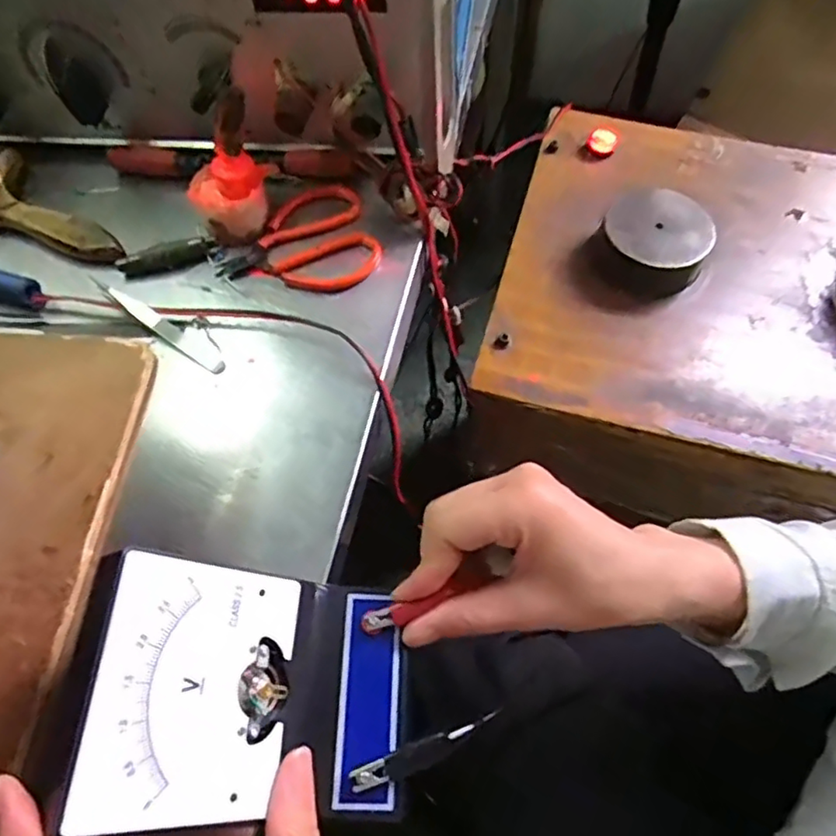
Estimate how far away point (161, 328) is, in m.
0.374
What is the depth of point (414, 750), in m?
0.254
